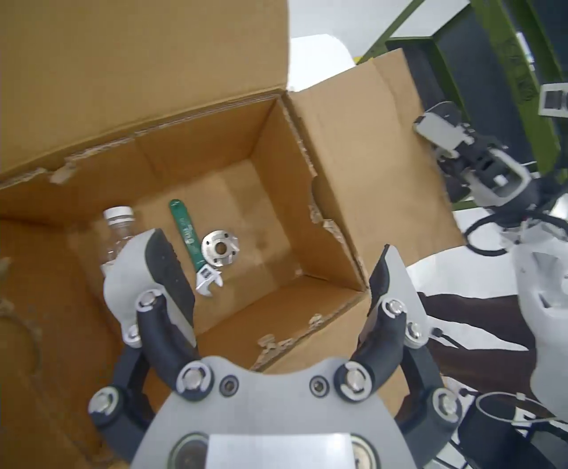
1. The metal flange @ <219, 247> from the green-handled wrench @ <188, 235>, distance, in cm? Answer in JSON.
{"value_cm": 4.8}
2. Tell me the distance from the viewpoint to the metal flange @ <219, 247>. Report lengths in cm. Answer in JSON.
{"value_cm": 32.4}
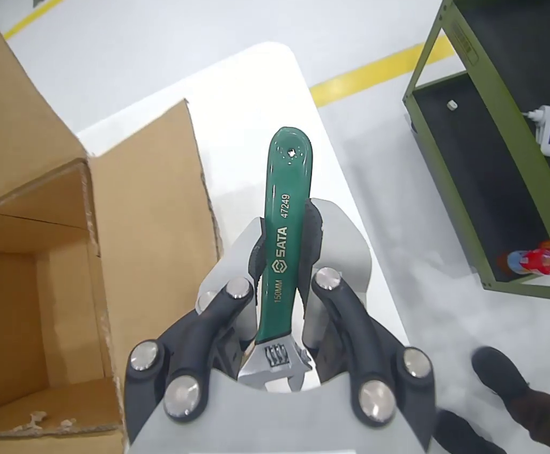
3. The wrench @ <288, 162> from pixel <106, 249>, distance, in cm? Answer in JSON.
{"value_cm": 18.0}
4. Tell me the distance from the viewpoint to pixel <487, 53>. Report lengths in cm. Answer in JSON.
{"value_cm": 47.9}
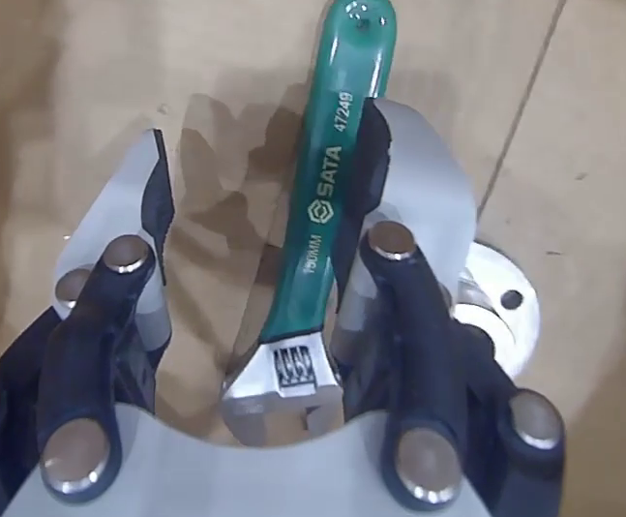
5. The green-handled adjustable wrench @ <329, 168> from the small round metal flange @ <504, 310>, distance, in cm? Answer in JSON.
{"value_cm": 7.1}
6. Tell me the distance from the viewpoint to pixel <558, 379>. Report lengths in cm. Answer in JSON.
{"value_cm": 17.9}
